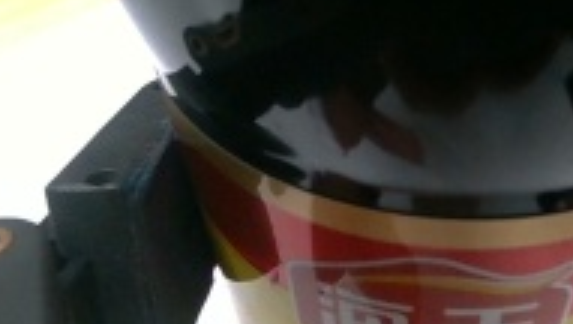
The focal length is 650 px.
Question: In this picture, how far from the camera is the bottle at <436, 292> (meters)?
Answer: 0.070 meters

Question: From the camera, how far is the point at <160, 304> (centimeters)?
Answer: 8.7 centimeters

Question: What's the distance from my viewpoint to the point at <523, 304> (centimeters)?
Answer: 7.0 centimeters

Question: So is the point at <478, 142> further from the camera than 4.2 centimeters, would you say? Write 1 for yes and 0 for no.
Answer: 1

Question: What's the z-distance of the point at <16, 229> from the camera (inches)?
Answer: 3.2 inches

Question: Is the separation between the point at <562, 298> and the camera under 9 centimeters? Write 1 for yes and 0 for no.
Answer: 1

